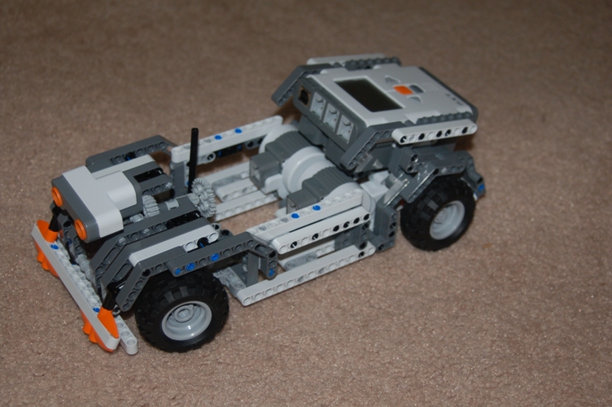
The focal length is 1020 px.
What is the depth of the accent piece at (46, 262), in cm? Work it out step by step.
Edges: (34, 241), (58, 277)
Actual size ≈ 2.7 cm
Size in pixels = √((58 - 34)² + (277 - 241)²) = 43 px
Distance = focal length · actual size / size in pixels = 1020 · 2.7 / 43 = 64.0 cm
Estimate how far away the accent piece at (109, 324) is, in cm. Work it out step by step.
Edges: (102, 307), (112, 336)
Actual size ≈ 1.8 cm
Size in pixels = √((112 - 102)² + (336 - 307)²) = 31 px
Distance = focal length · actual size / size in pixels = 1020 · 1.8 / 31 = 59.2 cm
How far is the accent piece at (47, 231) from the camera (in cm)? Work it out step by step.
Edges: (36, 221), (56, 240)
Actual size ≈ 1.7 cm
Size in pixels = √((56 - 36)² + (240 - 221)²) = 28 px
Distance = focal length · actual size / size in pixels = 1020 · 1.7 / 28 = 61.9 cm
